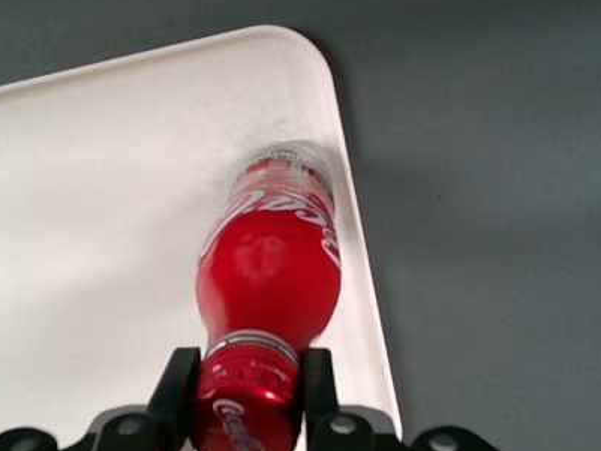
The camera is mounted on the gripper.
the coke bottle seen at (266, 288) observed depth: 17.8 centimetres.
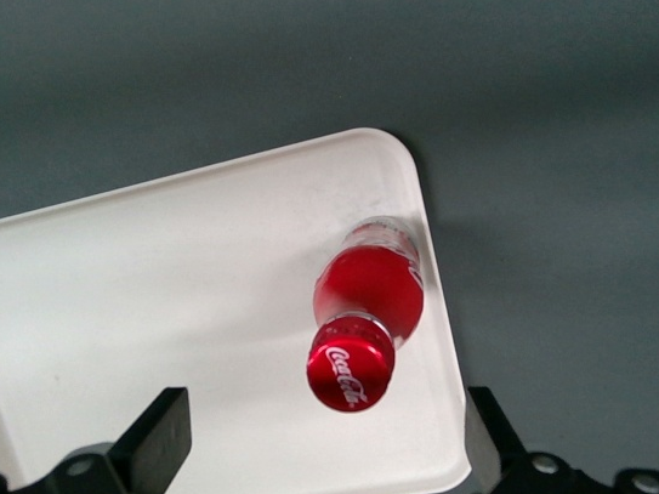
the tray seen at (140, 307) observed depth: 34.8 centimetres.
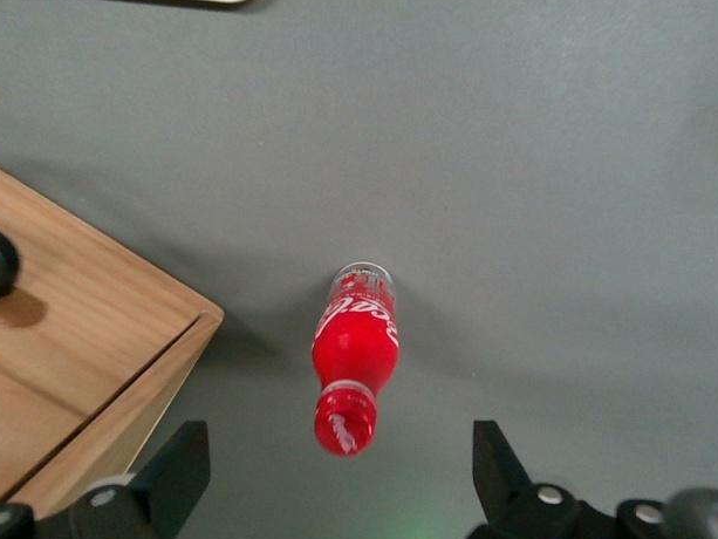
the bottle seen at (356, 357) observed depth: 24.4 centimetres.
